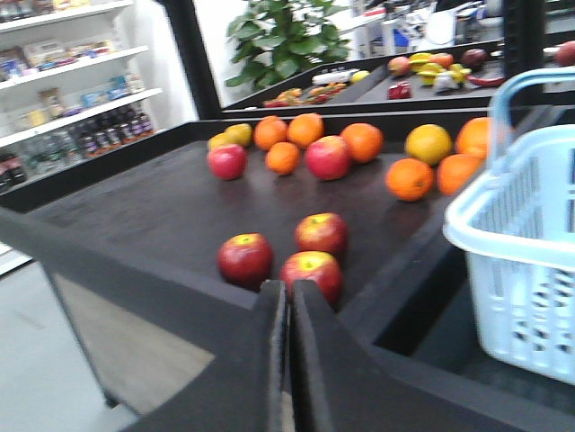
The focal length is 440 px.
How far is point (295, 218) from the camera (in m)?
0.813
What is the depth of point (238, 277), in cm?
57.2
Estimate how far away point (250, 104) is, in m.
1.807
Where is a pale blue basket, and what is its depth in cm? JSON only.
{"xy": [522, 260], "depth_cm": 32.1}
